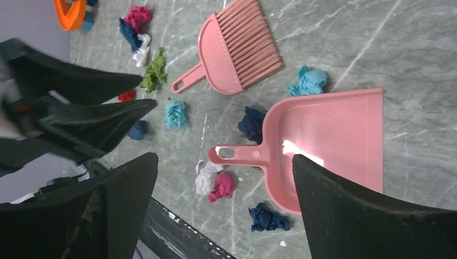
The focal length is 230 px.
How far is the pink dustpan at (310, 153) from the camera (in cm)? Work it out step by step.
Actual span ≈ 19.7 cm
Opposite edges: (217, 164), (382, 146)
Apparent span = √((382 - 217)² + (164 - 146)²) = 166 px
Distance from the camera = focal length × actual span / apparent span = 230 × 19.7 / 166 = 27.3 cm
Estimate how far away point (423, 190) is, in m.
0.23
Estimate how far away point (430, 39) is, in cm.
21.2
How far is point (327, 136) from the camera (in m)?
0.27
